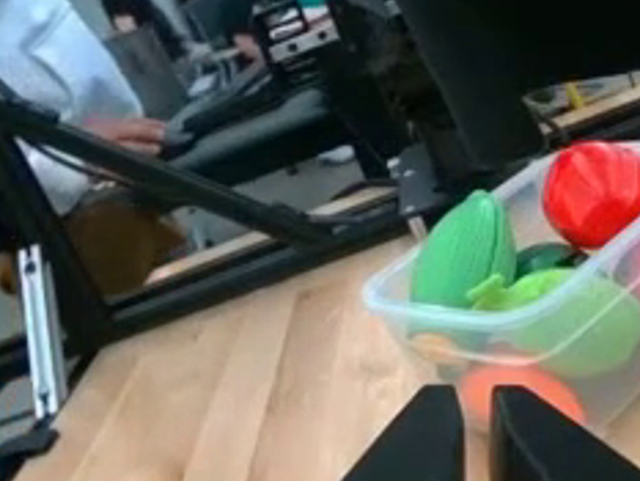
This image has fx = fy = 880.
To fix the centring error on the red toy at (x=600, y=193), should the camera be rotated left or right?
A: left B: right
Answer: B
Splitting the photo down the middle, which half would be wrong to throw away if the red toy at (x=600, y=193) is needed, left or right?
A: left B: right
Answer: B
